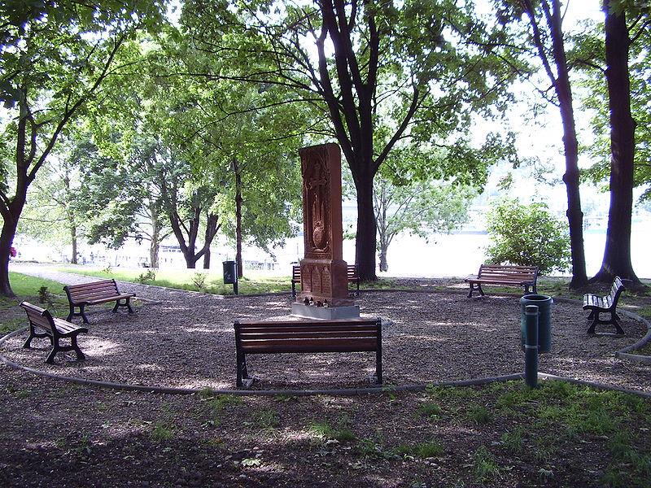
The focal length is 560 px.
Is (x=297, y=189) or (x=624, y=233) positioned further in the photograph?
(x=297, y=189)

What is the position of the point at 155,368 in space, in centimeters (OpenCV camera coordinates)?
(-227, 166, 741)

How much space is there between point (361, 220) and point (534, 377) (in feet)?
38.7

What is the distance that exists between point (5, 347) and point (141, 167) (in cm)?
2487

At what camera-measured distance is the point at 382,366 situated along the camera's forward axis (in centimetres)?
731

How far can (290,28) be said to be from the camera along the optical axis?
17.2 metres

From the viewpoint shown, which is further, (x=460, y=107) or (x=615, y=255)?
(x=460, y=107)

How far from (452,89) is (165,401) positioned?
14.3 m

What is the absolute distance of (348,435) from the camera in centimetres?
475

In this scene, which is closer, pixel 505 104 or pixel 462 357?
pixel 462 357

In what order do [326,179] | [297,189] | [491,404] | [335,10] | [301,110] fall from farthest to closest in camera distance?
[297,189] > [301,110] > [335,10] > [326,179] > [491,404]

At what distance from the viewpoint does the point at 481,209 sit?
23.6 m

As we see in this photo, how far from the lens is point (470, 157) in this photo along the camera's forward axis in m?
19.1

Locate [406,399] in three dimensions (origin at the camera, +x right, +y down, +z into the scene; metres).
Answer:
(0.85, 1.64, 5.86)

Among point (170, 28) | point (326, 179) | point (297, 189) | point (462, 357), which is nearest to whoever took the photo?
point (462, 357)

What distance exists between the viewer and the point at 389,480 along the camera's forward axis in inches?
157

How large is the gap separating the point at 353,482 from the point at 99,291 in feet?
31.2

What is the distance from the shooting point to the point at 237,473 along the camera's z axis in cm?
413

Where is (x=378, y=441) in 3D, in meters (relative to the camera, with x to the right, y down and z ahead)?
(0.45, 1.66, 4.69)

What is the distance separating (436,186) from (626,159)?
21.3 metres

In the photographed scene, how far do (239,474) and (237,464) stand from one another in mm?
174

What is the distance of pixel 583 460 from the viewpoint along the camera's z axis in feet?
13.9

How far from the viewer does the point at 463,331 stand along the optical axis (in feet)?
32.1
